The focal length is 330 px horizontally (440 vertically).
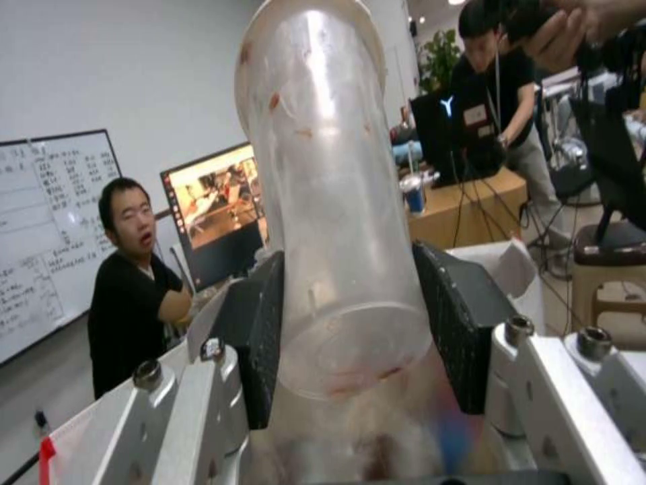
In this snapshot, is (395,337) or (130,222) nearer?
(395,337)

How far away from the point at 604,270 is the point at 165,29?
3.692 meters

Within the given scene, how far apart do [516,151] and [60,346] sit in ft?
10.260

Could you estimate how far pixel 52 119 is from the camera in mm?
2212

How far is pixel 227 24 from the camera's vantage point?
13.454ft

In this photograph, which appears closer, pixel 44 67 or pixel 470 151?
pixel 470 151

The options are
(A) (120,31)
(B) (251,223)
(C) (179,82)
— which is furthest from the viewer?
(C) (179,82)

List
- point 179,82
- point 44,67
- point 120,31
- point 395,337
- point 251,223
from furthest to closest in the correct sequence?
point 179,82 > point 120,31 > point 44,67 > point 251,223 > point 395,337

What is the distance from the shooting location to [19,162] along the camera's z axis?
1.908 metres

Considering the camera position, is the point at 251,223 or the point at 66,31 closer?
the point at 251,223

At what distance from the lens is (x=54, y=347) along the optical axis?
2.116 meters

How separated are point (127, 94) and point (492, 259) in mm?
3211

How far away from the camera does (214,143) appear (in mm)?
3594

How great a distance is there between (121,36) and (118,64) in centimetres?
21.7

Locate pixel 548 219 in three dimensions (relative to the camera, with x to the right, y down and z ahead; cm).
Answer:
(147.5, -13.2, 211.0)

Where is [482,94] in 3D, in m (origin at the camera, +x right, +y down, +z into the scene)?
(0.725, -0.514, 1.471)

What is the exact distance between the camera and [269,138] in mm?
128

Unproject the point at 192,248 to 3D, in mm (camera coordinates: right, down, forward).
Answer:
(-488, 6, 1238)

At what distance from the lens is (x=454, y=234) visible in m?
1.385

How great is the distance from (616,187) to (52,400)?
10.074 ft

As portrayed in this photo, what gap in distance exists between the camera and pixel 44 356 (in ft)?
6.768

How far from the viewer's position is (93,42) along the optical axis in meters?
2.545

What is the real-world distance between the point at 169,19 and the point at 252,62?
3848 millimetres
